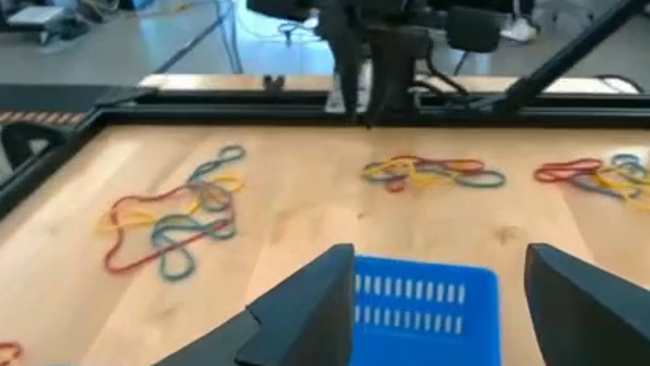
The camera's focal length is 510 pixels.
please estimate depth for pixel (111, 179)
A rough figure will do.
2 feet
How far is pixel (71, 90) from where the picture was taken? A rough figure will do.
10 feet
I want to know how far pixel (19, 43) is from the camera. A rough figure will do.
13 feet
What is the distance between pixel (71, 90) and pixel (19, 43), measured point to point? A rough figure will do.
4 feet
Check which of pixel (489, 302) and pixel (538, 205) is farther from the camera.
pixel (538, 205)
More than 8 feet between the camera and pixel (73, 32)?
yes
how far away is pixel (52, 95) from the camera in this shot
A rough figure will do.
10 feet
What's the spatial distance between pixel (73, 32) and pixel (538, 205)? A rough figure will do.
14 feet
